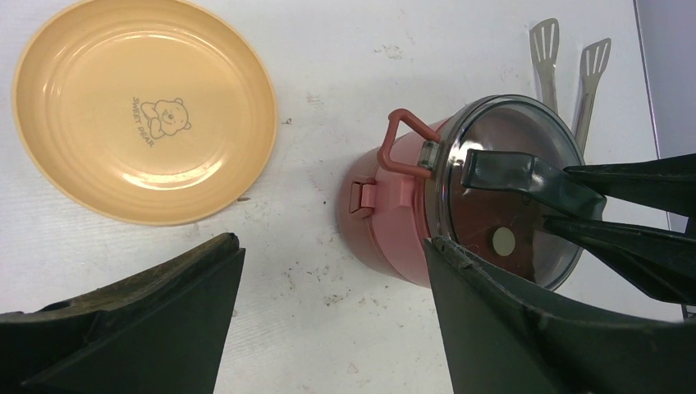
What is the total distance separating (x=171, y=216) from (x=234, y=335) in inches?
5.04

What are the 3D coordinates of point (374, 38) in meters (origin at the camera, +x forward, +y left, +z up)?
(0.415, -0.034, 0.191)

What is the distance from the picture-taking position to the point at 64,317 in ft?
0.203

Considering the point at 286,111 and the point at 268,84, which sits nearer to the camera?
the point at 268,84

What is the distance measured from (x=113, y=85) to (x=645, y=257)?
1.310 feet

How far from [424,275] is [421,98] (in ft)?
0.859

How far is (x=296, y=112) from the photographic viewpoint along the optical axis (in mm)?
374

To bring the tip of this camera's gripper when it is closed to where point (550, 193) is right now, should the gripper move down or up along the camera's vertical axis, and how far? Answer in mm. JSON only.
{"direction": "up", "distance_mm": 22}

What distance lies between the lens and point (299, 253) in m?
0.369

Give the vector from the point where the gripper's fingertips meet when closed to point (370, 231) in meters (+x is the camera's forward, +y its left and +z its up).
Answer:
(0.142, -0.025, -0.008)

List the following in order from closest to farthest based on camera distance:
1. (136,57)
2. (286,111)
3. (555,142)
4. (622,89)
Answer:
(555,142) → (136,57) → (286,111) → (622,89)

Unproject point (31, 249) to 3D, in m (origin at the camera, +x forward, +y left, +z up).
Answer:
(0.284, 0.255, -0.039)

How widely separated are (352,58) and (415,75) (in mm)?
85

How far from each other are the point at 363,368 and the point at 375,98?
30.3cm

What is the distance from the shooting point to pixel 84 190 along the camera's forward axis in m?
0.287

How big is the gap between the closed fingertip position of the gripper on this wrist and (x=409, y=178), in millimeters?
97

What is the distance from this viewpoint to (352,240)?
35.5 cm

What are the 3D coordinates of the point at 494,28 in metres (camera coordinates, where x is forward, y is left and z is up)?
(0.488, -0.206, 0.240)

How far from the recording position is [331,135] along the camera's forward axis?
0.389 m

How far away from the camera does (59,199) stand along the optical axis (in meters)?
0.293

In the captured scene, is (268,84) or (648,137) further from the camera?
(648,137)

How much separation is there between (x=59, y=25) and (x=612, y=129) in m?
0.729

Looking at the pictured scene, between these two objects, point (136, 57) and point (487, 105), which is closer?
point (487, 105)

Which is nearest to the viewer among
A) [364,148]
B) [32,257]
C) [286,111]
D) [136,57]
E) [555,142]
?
[555,142]

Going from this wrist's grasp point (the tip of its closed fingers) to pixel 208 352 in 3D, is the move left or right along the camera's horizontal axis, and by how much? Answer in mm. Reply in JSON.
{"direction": "left", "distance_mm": 39}

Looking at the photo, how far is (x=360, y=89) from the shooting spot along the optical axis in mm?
405

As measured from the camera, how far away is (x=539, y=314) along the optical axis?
66 mm
